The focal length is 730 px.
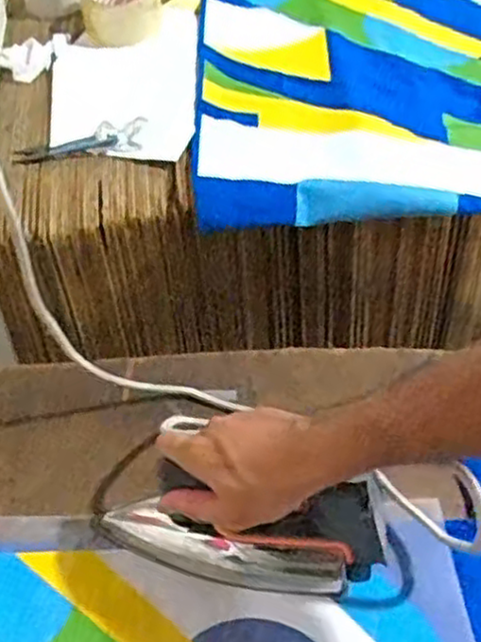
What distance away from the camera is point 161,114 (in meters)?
0.876

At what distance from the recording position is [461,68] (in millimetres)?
968

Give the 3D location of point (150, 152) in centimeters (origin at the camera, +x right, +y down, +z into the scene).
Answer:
(-10.3, -18.3, 84.1)

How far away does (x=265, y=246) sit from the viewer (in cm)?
84.0

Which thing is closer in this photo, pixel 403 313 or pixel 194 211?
pixel 194 211

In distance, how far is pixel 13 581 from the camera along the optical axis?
1.807 ft

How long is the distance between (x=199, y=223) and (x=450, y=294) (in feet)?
1.026

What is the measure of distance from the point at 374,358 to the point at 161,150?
34.5 cm

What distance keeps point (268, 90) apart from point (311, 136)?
93 mm

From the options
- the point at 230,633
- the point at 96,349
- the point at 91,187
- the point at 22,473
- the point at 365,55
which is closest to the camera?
the point at 230,633

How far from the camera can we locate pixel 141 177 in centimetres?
82.6

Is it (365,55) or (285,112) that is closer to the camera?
(285,112)

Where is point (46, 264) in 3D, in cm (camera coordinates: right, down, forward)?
(-21.3, -6.1, 79.3)

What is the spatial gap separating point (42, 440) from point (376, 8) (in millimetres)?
741

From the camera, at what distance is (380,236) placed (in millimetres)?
838

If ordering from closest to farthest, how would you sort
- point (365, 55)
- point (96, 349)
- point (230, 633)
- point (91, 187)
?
1. point (230, 633)
2. point (91, 187)
3. point (96, 349)
4. point (365, 55)

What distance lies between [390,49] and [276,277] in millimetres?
337

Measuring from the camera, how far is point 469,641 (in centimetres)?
53.4

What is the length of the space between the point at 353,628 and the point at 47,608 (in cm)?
23.9

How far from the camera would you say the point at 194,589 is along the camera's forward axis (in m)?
0.549

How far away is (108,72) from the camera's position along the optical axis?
3.069 feet

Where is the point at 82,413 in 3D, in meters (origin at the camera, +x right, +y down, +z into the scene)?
(-0.147, 0.086, 0.659)
